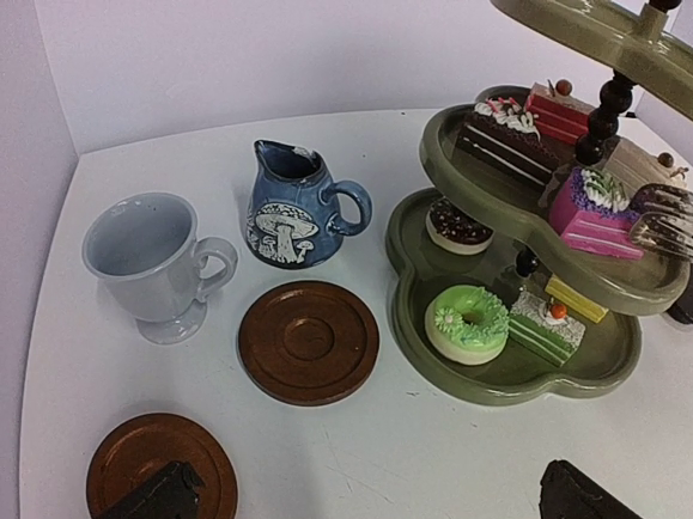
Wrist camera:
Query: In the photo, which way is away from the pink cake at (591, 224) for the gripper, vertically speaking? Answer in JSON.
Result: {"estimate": "down"}
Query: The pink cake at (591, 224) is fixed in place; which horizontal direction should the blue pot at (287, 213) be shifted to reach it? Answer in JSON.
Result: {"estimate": "right"}
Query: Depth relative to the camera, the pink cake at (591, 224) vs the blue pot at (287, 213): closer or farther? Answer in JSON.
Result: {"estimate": "closer"}
